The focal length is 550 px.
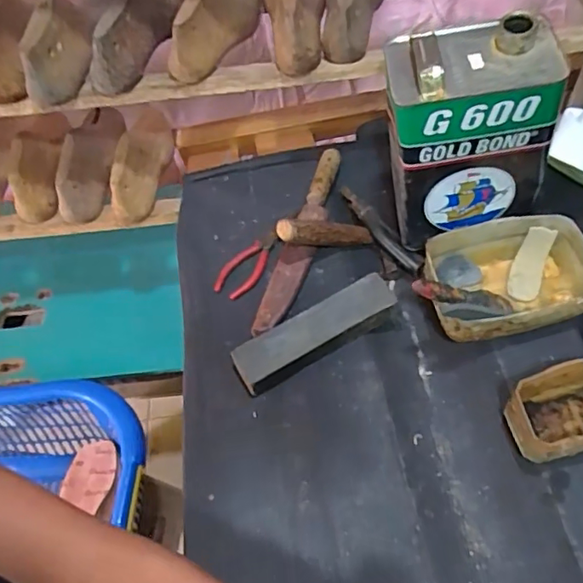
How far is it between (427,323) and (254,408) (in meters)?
0.236

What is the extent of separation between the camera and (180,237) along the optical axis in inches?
30.10

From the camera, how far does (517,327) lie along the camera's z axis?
1.850 feet

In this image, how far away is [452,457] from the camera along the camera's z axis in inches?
22.96

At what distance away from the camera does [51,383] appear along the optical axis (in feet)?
3.148

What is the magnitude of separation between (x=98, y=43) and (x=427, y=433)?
0.549 meters

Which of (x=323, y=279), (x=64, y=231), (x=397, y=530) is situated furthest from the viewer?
(x=64, y=231)

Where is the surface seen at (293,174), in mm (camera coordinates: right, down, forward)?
(5, -169, 801)

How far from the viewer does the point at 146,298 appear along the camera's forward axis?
3.447 ft

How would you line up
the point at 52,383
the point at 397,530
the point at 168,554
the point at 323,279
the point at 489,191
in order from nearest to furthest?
the point at 168,554
the point at 397,530
the point at 489,191
the point at 323,279
the point at 52,383

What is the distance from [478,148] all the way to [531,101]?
0.069 metres

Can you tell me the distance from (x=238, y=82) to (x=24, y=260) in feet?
2.223

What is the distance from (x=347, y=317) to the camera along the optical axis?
614 millimetres

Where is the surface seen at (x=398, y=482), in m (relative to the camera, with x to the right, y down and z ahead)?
(0.110, 0.194, 0.541)

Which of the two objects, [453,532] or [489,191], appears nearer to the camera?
[453,532]

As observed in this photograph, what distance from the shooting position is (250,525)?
0.542 m

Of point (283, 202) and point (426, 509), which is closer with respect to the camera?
point (426, 509)

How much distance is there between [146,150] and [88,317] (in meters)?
0.367

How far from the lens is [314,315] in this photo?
0.620m

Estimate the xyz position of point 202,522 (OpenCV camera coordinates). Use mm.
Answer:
(-86, 228, 545)

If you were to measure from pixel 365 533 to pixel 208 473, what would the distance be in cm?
17.2

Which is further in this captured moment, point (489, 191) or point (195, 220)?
point (195, 220)

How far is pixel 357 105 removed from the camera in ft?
2.769
